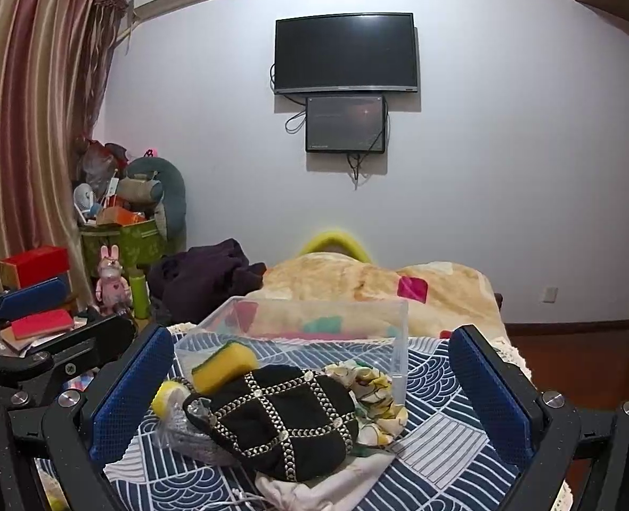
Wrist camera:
delta depth point (590, 282) vs the floral cloth near (372, 396)? Round it. Answer in a sentence.
I'd say 1.2 meters.
delta depth point (253, 245) vs point (461, 170)? Round it. Answer in a sentence.
I'd say 0.4 meters.
delta depth point (579, 230) vs point (354, 390)? Round it. Answer in a sentence.
I'd say 1.1 meters.
Work out how far point (533, 65) is from the floral cloth near (372, 396). Round it. Answer in a sentence.
It's about 1.9 meters.
Between point (590, 282) and point (354, 390), how far is it? Round it. Tell me briefly.
About 2.0 meters apart.
How far into the scene is point (533, 65), counting from the camera? Round it. Tell me briefly.
Approximately 1.2 meters.
Looking at this photo, what's the depth of point (374, 127)? Round it. Tell me briefly.
Somewhere near 1.5 meters.
